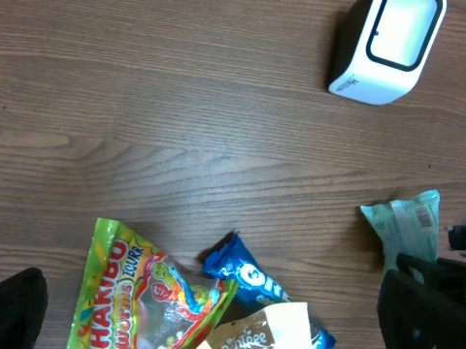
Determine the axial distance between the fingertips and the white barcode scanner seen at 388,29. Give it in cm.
31.5 cm
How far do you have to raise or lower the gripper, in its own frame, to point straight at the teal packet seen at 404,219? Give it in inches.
5.6 in down
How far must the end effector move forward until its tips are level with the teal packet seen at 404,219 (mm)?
247 mm
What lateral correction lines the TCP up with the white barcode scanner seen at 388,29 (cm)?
20.1 cm to the right
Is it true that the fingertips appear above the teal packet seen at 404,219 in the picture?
no
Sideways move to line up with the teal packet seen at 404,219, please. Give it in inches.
9.3 in to the right
